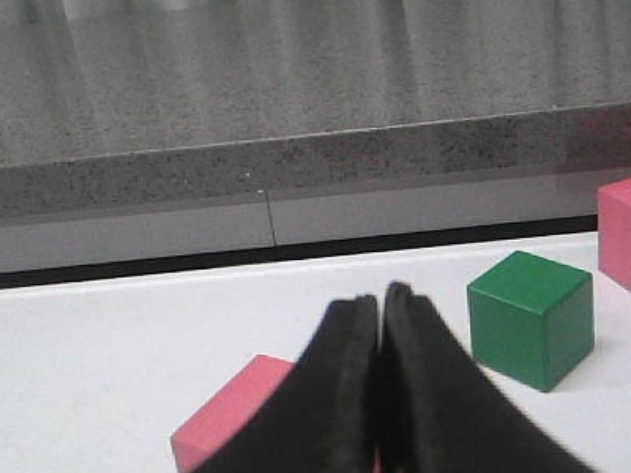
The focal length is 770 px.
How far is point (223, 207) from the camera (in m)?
0.56
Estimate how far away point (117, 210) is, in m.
0.56
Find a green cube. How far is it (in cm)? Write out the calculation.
Pixel: (532, 317)
Opposite edges: (530, 254), (530, 387)
Span in pixels = 387 − 254 = 133 px
Real span ≈ 7.2 cm
Distance from the camera = focal length × real span ÷ span in pixels = 770 × 7.2 ÷ 133 = 41.7 cm
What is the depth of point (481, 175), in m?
0.55
